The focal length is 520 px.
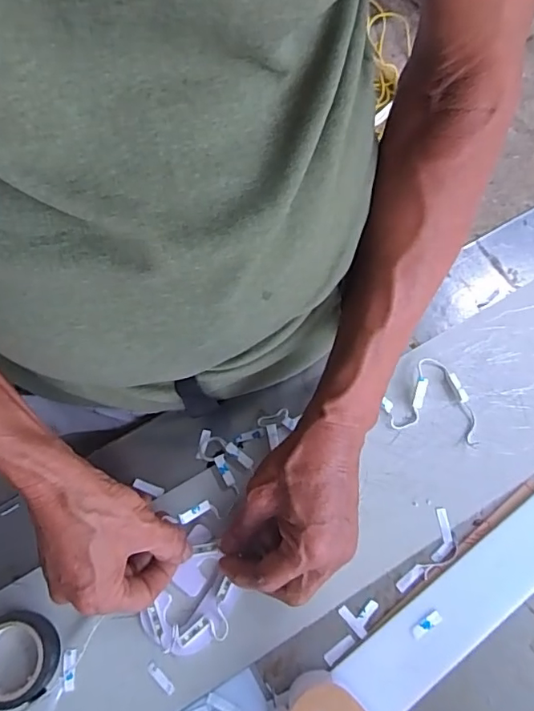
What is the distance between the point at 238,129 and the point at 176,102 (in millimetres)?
32

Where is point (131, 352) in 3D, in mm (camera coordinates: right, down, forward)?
(-73, -1, 279)

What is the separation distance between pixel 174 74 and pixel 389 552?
1.167 feet

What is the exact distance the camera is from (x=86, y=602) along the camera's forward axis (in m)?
0.326

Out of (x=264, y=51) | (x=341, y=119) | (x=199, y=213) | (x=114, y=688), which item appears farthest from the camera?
(x=114, y=688)

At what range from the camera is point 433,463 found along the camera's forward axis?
42.7 centimetres

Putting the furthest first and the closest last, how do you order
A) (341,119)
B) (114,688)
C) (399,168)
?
1. (114,688)
2. (399,168)
3. (341,119)

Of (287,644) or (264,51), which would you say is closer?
(264,51)

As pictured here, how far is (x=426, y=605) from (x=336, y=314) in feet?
0.759

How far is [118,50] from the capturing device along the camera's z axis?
0.647ft

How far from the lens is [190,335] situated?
27.3 cm

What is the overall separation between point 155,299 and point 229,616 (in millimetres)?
258

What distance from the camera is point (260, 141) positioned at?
0.806 feet

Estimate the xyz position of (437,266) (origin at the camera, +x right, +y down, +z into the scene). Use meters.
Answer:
(0.112, -0.059, 0.344)

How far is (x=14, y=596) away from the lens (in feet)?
1.289

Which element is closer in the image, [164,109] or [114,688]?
[164,109]

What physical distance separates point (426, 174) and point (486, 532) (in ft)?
0.904

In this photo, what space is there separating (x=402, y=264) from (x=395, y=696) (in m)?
0.301

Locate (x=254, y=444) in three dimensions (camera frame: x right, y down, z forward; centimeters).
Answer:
(-1.0, 7.4, 43.5)

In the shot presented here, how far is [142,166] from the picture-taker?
22.3cm

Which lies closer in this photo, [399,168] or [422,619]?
[399,168]

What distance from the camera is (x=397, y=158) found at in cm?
33.3

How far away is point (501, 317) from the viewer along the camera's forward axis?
18.70 inches
